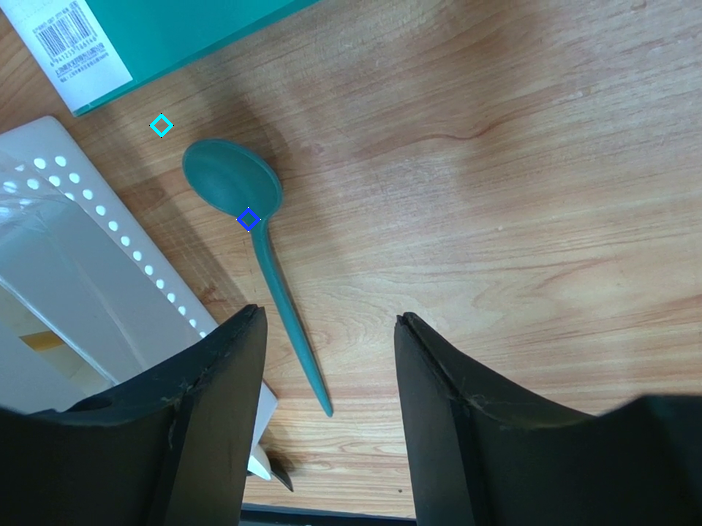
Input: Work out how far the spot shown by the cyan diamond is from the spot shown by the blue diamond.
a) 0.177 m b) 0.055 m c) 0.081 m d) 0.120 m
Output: b
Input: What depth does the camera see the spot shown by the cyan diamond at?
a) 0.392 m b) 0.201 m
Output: b
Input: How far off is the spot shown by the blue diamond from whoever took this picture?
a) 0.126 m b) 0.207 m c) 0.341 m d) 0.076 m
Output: b
